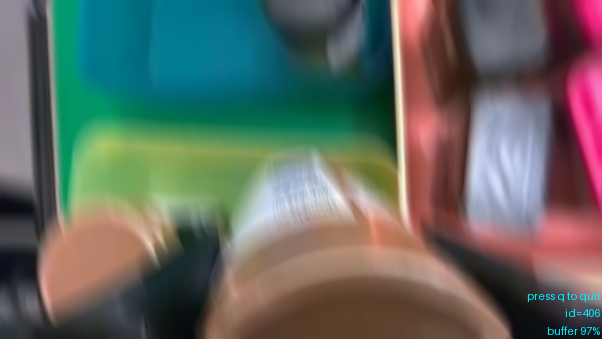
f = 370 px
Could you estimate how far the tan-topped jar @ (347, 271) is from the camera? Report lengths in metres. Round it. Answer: The z-distance from the camera to the tan-topped jar @ (347, 271) is 0.06 metres.
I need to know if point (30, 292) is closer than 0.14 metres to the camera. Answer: no
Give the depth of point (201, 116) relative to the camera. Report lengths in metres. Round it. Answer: Relative to the camera, point (201, 116) sits at a depth of 0.27 metres.
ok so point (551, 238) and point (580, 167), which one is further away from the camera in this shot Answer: Of the two, point (551, 238) and point (580, 167), the farther is point (551, 238).
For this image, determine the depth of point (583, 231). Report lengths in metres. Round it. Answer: The estimated depth of point (583, 231) from the camera is 0.21 metres.
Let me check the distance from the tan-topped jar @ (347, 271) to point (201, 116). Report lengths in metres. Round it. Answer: Measured point to point, the tan-topped jar @ (347, 271) and point (201, 116) are 0.24 metres apart.
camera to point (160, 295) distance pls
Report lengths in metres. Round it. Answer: The camera sees point (160, 295) at a depth of 0.06 metres.
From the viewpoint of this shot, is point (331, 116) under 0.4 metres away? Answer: yes
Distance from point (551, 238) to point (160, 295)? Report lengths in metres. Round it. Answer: The Euclidean distance from point (160, 295) to point (551, 238) measures 0.22 metres.
